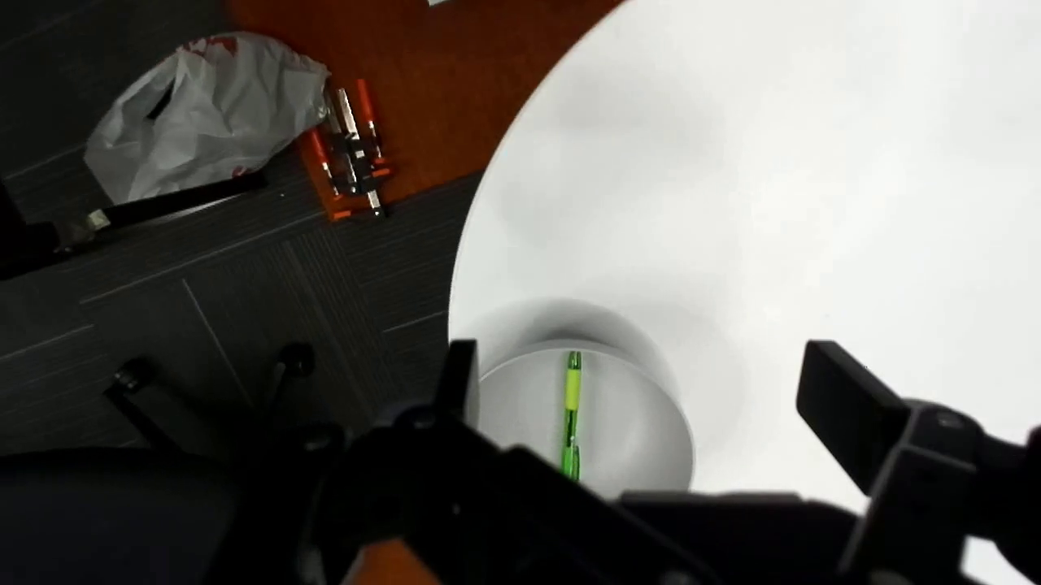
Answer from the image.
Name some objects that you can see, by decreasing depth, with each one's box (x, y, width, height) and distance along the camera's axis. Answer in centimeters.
white plastic bag: [85, 32, 244, 172]; 87.4 cm
black office chair: [0, 345, 345, 240]; 85.6 cm
green pen: [561, 351, 20, 130]; 46.9 cm
white bowl: [467, 340, 227, 159]; 46.1 cm

